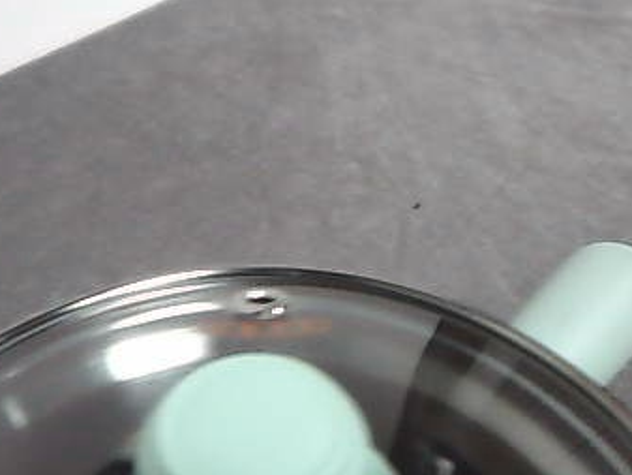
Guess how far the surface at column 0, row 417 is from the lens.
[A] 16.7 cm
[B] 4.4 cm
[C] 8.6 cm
A
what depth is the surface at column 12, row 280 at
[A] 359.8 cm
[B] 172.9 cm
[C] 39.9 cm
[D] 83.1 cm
C
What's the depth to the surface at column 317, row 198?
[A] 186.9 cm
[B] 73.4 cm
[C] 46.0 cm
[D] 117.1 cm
C
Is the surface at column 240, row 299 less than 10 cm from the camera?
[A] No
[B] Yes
A
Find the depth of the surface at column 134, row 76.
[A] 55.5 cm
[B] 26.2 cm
A
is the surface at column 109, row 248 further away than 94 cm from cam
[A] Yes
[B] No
B
